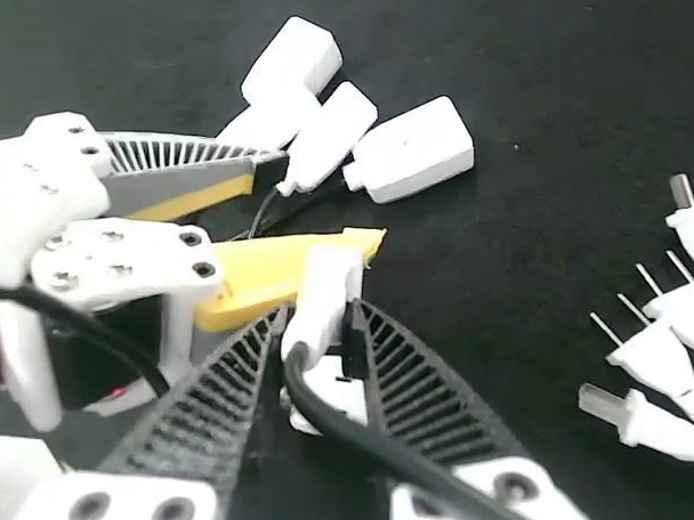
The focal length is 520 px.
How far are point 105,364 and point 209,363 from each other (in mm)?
33

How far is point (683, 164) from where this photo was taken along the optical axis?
0.703 ft

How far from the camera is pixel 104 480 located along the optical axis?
0.251 feet

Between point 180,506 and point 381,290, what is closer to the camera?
point 180,506

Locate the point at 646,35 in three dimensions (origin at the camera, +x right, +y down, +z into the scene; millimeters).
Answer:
(140, -105, 241)

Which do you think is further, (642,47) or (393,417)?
(642,47)

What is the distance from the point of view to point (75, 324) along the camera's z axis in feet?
0.34

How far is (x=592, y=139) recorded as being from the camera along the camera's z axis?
22.7 cm

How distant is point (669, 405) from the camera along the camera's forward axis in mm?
183

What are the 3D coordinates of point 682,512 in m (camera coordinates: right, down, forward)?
(0.110, 0.083, 0.171)

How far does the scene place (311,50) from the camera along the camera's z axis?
253 mm

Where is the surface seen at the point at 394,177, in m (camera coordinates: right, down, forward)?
(0.020, -0.036, 0.222)

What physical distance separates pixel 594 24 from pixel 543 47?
26 millimetres

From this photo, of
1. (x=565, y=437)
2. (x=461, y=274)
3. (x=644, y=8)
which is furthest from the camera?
(x=644, y=8)

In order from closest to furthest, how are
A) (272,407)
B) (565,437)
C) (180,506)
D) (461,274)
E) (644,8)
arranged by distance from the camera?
(180,506) → (272,407) → (565,437) → (461,274) → (644,8)

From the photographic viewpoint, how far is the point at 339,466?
0.20m

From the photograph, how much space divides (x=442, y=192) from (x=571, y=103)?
0.236 feet

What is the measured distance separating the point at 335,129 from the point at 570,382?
139 mm

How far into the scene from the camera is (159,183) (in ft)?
0.51

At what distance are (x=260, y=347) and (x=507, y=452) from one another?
0.171 ft

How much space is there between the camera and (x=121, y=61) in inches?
12.17

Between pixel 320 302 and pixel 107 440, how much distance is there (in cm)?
15.1

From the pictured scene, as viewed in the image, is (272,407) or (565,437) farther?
(565,437)
